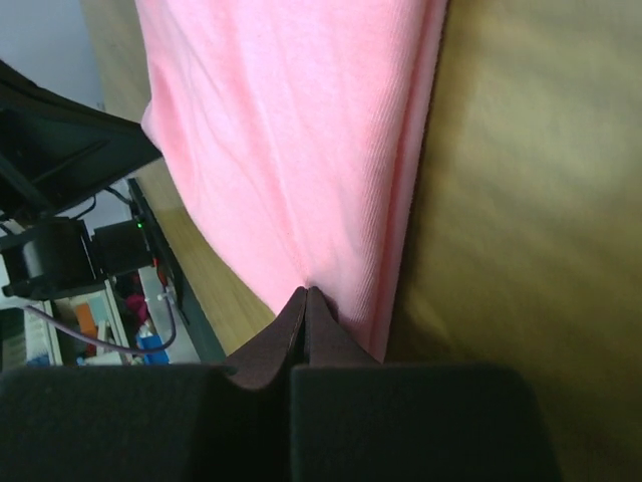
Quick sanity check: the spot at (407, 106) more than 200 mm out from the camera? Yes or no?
No

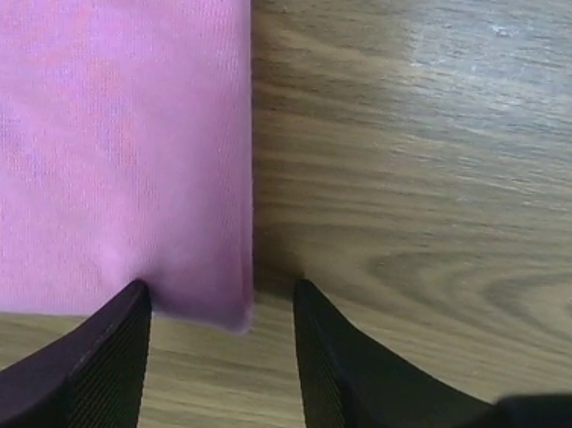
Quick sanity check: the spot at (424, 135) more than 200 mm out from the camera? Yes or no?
No

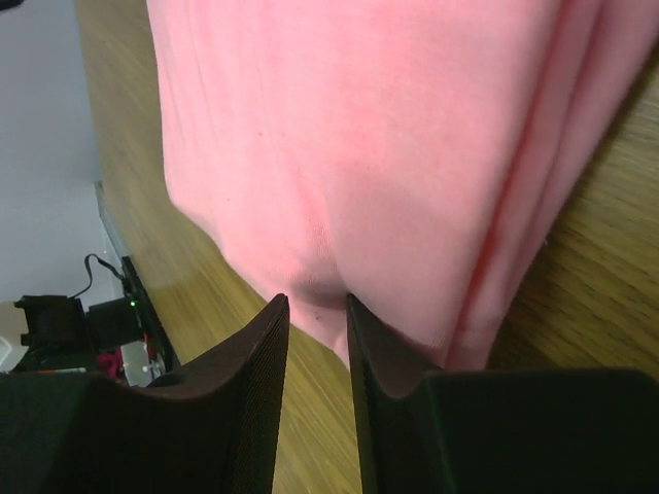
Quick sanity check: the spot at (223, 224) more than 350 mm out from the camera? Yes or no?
No

